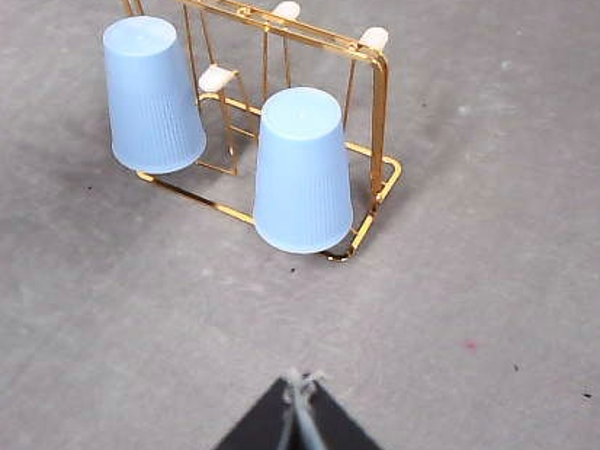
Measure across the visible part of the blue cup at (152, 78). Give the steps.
True size: about 12.0 cm
Edges: (147, 16), (161, 171)
Apparent size = sqrt((161 - 147)^2 + (171 - 16)^2) = 156 px
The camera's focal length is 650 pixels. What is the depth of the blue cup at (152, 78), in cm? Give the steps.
Distance from the camera = focal length * true size / apparent size = 650 * 12.0 / 156 = 50.0 cm
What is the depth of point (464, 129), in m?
0.638
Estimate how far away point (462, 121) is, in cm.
64.4
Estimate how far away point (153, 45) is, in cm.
48.4
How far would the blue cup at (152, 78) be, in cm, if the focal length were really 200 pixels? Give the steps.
Distance from the camera = focal length * true size / apparent size = 200 * 12.0 / 156 = 15.4 cm
